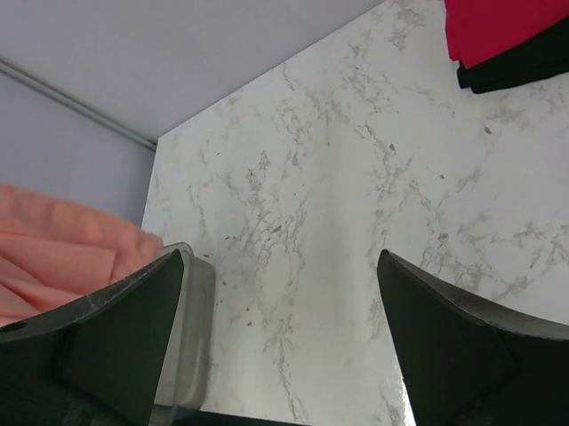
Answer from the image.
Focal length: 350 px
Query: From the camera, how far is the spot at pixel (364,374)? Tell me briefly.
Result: The distance from the camera to the spot at pixel (364,374) is 17.4 inches.
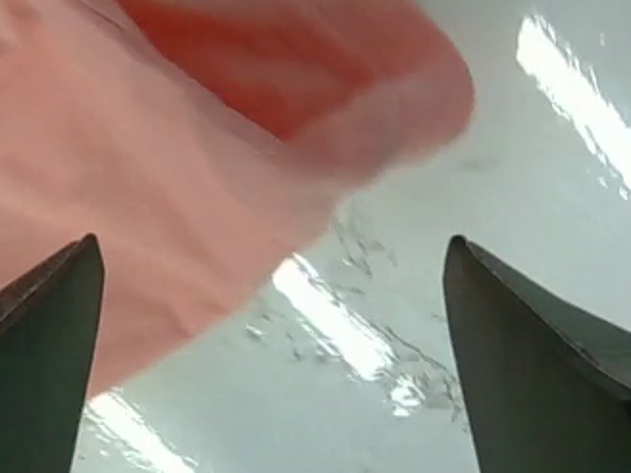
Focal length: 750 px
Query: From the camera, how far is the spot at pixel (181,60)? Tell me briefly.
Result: The distance from the camera to the spot at pixel (181,60) is 8.2 inches.
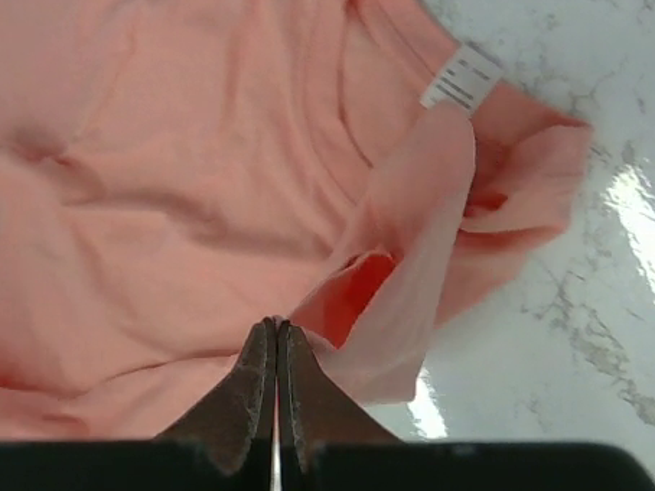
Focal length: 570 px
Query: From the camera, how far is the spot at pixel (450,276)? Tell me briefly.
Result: The distance from the camera to the spot at pixel (450,276) is 10.9 inches.
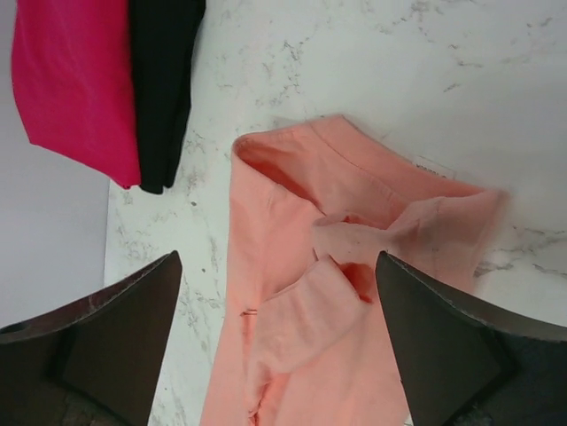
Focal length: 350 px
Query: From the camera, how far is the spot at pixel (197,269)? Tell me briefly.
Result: The distance from the camera to the spot at pixel (197,269) is 16.7 inches.
